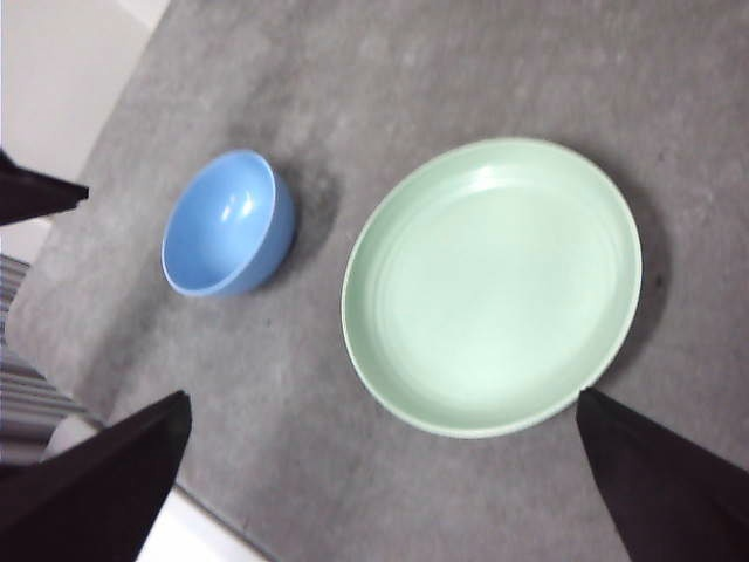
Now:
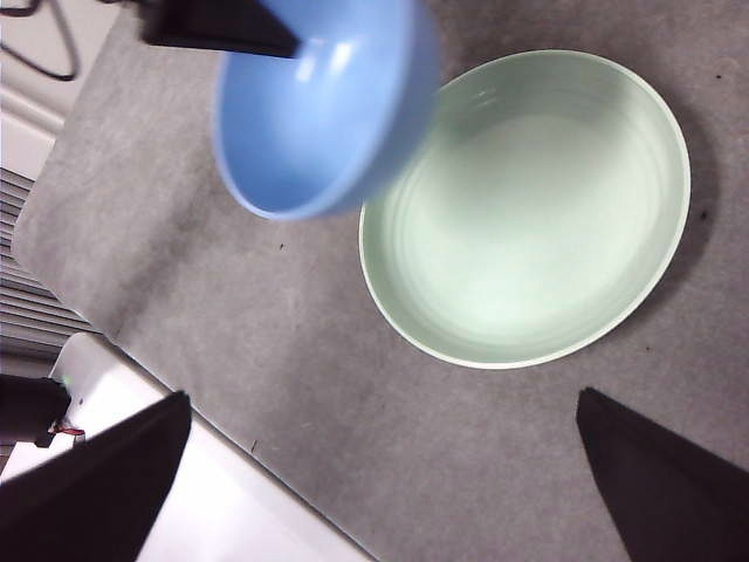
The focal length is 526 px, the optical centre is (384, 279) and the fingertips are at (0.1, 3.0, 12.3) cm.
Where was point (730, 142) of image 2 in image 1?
[677, 214]
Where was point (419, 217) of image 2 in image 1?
[399, 290]
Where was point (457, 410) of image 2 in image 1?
[443, 478]
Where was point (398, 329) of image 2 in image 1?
[382, 401]
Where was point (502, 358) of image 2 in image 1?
[484, 425]
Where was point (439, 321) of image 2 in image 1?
[422, 391]
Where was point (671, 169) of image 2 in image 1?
[624, 241]
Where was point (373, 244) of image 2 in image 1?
[356, 318]
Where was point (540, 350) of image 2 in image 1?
[519, 414]
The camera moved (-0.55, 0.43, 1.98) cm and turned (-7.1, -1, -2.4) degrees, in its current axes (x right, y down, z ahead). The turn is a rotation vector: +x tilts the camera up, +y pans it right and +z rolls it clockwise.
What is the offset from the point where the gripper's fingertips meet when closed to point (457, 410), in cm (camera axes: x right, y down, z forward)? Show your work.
Same point in image 1: (443, 478)
Lens distortion: small, but there's too little parallax to triangulate reliably
Depth ≈ 32.1 cm
Right of the camera = (x - centre x) · depth / focal length = (457 - 384) · 32.1 / 526 = 4.5 cm
Down from the camera = (y - centre y) · depth / focal length = (410 - 279) · 32.1 / 526 = 8.0 cm
From the fingertips = (right, down, depth) - fingertips = (4.5, 8.0, 32.1) - (0.1, 3.0, 12.3) = (4.4, 5.0, 19.8) cm
Would the fingertips close on that exact spot? no
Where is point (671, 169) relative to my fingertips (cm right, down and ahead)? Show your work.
Same point in image 1: (624, 241)
Lens distortion: small
Without the rotation = (624, 241) rotated by (7.1, 1, 2.4) degrees = (642, 185)
Disparity in x = 642 - 671 = -29 px
Pixels from centre = 642 - 384 = 258 px
Depth = (focal length · move right - pixels from centre · move ahead) / disparity = (526 · (-0.55) - 258 · 1.98) / (-29) = (-289.3 - 510.84) / (-29) = -800.14 / (-29) = 27.6 cm
Right of the camera ≈ 14.9 cm
Down from the camera ≈ -5.7 cm
From the fingertips = (right, down, depth) - fingertips = (14.9, -5.7, 27.6) - (0.1, 3.0, 12.3) = (14.8, -8.7, 15.3) cm
Would the fingertips close on that exact spot? no
